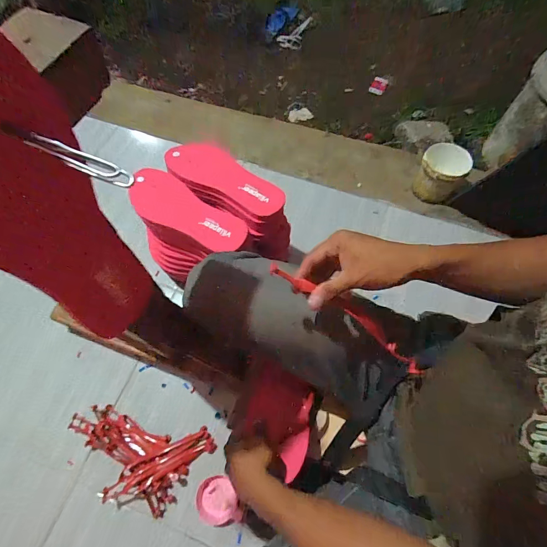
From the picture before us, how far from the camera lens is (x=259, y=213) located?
22.63 inches

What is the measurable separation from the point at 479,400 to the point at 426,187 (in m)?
0.731

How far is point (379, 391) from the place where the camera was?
42.7cm

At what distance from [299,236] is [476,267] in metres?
0.517

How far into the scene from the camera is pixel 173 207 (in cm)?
58.3

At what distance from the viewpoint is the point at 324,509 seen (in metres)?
0.335

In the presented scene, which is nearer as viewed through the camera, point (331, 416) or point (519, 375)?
point (519, 375)

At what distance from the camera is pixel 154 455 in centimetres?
59.8

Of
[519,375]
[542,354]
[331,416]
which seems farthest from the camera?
[331,416]

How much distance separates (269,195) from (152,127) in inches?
37.84

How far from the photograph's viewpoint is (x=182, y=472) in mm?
593

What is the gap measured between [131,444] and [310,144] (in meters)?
0.952

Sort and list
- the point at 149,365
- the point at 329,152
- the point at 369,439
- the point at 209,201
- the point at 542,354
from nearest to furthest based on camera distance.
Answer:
the point at 542,354
the point at 369,439
the point at 209,201
the point at 149,365
the point at 329,152

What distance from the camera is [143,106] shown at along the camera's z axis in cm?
125.9

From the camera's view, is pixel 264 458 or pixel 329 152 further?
pixel 329 152

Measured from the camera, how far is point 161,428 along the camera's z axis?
2.057 feet

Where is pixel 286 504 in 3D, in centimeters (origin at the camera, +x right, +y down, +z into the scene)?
(1.4, 23.9, 34.0)

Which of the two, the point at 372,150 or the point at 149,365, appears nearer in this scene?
the point at 149,365

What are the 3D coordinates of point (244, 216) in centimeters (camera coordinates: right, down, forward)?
(-5.1, -10.0, 57.9)

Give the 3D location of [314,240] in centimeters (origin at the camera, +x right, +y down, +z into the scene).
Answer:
(10.0, -8.1, 80.6)

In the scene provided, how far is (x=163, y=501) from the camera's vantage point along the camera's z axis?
0.570 metres

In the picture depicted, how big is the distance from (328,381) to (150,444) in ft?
1.247

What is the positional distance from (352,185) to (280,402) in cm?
75.3
